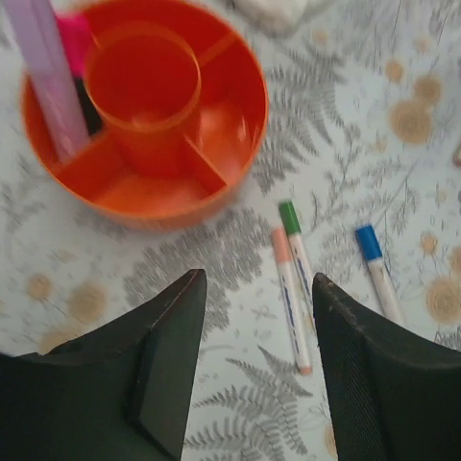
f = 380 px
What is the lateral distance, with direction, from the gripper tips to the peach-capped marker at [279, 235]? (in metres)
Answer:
Right by 0.017 m
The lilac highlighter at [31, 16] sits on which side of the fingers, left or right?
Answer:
Left
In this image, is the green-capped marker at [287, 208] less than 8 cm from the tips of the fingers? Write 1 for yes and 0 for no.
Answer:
0
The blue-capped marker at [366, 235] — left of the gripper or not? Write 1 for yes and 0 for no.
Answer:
0
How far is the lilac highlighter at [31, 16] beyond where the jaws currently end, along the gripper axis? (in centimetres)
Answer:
13.3 cm
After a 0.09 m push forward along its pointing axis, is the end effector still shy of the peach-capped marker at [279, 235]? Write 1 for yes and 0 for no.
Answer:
1
